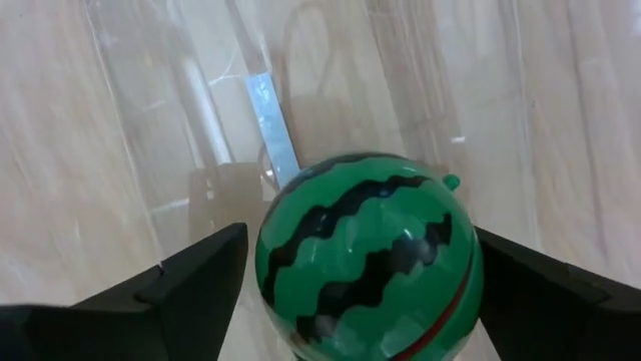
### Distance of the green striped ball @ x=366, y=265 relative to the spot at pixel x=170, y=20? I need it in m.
0.106

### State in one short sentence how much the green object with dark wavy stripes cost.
I can't tell its price from the photo.

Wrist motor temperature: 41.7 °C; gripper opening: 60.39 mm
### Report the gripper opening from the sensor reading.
60.39 mm

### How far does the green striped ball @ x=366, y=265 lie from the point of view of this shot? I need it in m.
0.069

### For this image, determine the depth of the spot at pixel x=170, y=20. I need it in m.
0.112

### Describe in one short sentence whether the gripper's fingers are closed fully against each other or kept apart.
The fingers are kept apart, with the green object between them.

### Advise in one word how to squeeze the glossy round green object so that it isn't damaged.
Gently

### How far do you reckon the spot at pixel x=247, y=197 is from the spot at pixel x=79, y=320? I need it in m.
0.082

